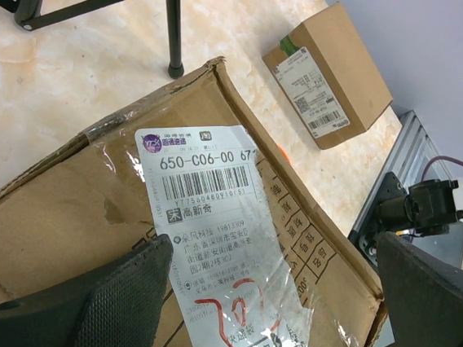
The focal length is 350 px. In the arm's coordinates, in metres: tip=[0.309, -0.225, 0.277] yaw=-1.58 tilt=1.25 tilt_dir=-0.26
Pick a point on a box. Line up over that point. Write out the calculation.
Box: pixel (320, 64)
Spot straight below the gripper: (236, 249)
Offset right in the image ≈ 0.214 m
Offset up in the image ≈ 0.296 m
Image right, in the arm's axes = (cos(yaw), sin(yaw)) = (cos(-1.58), sin(-1.58)) = (-0.009, -1.000)
Image up, in the arm's axes = (-sin(yaw), cos(yaw)) = (1.000, -0.009)
Move = offset right × image right + offset up × image up = 0.214 × (-0.009, -1.000) + 0.296 × (1.000, -0.009) = (0.294, -0.217) m
Target = tip + move = (0.309, -0.225) + (0.294, -0.217) = (0.603, -0.442) m
Distance to move = √(0.294² + (-0.217)²) = 0.365 m
Lined up to begin with (within 0.02 m)? 0.365 ≥ 0.02, so no
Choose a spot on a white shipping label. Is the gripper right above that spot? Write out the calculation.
White shipping label: pixel (301, 79)
Spot straight below the gripper: (236, 249)
Offset right in the image ≈ 0.215 m
Offset up in the image ≈ 0.296 m
Image right, in the arm's axes = (cos(yaw), sin(yaw)) = (cos(-1.58), sin(-1.58)) = (-0.009, -1.000)
Image up, in the arm's axes = (-sin(yaw), cos(yaw)) = (1.000, -0.009)
Move = offset right × image right + offset up × image up = 0.215 × (-0.009, -1.000) + 0.296 × (1.000, -0.009) = (0.294, -0.218) m
Target = tip + move = (0.309, -0.225) + (0.294, -0.218) = (0.603, -0.443) m
Distance to move = √(0.294² + (-0.218)²) = 0.366 m
Lined up (within 0.02 m)? 0.366 ≥ 0.02, so no
